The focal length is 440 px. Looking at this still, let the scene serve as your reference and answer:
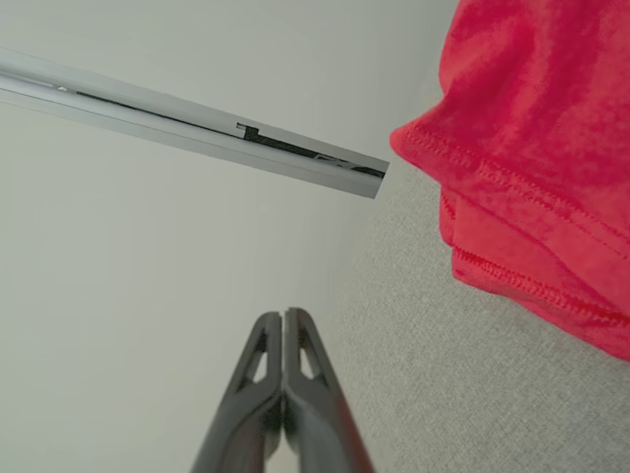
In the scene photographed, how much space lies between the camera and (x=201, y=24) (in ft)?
1.943

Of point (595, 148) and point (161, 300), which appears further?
point (161, 300)

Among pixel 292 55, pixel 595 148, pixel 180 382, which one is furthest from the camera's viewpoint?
pixel 180 382

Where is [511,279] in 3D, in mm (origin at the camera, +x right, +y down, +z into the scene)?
(78, 18, 183)

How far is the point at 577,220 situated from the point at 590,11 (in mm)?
74

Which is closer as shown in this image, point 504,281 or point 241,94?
point 504,281

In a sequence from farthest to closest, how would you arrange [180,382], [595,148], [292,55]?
[180,382]
[292,55]
[595,148]

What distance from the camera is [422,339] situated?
0.302 m

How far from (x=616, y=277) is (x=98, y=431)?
3.318ft

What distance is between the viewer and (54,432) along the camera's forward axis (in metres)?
0.872

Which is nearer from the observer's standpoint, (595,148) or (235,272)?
(595,148)

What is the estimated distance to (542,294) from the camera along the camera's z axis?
0.171 meters

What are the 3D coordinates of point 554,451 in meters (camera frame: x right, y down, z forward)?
(0.101, 0.091, 0.191)

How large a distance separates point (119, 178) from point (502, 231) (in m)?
0.629

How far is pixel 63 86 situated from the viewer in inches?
24.11

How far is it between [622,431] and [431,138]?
13.0 centimetres

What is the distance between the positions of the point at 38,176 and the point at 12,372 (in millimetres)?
417

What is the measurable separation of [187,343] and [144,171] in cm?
34.2

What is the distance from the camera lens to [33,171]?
2.131ft

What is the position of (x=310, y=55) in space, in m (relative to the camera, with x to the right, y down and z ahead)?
(-0.009, -0.252, 0.621)

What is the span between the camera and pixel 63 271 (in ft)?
2.387

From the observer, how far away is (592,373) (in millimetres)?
183

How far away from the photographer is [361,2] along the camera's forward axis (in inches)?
23.34
